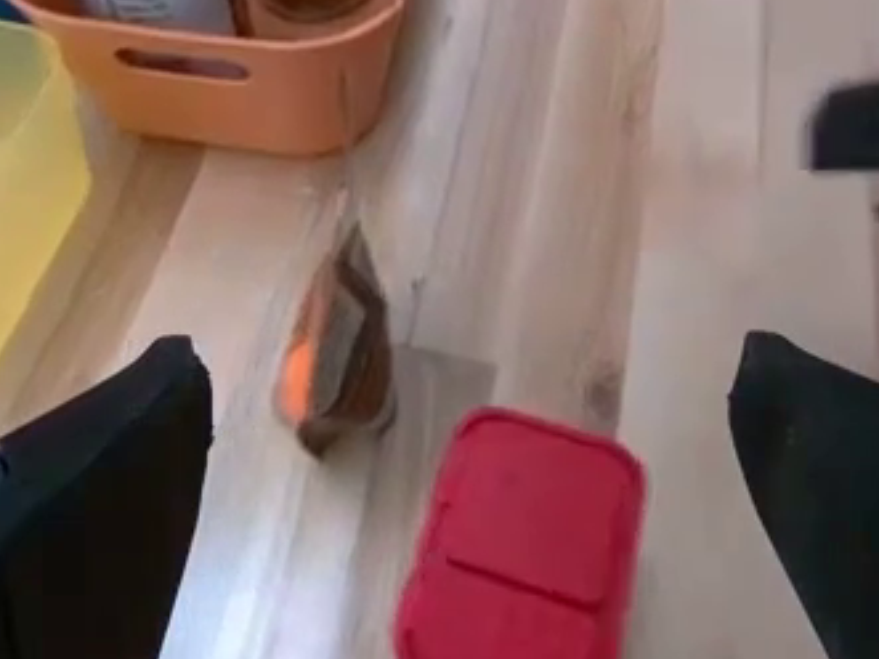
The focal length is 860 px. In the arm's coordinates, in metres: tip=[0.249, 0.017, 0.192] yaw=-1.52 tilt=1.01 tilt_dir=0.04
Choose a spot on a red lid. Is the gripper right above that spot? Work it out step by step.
Red lid: at (516, 604)
Where the gripper would land: (435, 601)
Error right in the image ≈ 0.018 m
Error up in the image ≈ -0.001 m
Image right, in the arm's axes = (cos(yaw), sin(yaw)) = (cos(-1.52), sin(-1.52)) = (0.051, -0.999)
Image up, in the arm's axes = (-sin(yaw), cos(yaw)) = (0.999, 0.051)
Move = error right × image right + error up × image up = 0.018 × (0.051, -0.999) + (-0.001) × (0.999, 0.051) = (0.000, -0.018) m
Target = tip + move = (0.249, 0.017) + (0.000, -0.018) = (0.249, -0.001) m
Length of the move = √(0.000² + (-0.018)²) = 0.018 m
Lined up (within 0.02 m)? 0.018 < 0.02, so yes
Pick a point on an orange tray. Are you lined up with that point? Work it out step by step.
Orange tray: at (272, 112)
Where the gripper would land: (435, 601)
Error right in the image ≈ -0.053 m
Error up in the image ≈ 0.177 m
Image right, in the arm's axes = (cos(yaw), sin(yaw)) = (cos(-1.52), sin(-1.52)) = (0.051, -0.999)
Image up, in the arm's axes = (-sin(yaw), cos(yaw)) = (0.999, 0.051)
Move = error right × image right + error up × image up = -0.053 × (0.051, -0.999) + 0.177 × (0.999, 0.051) = (0.174, 0.062) m
Target = tip + move = (0.249, 0.017) + (0.174, 0.062) = (0.423, 0.079) m
Length of the move = √(0.174² + 0.062²) = 0.185 m
Lined up (within 0.02 m)? 0.185 ≥ 0.02, so no
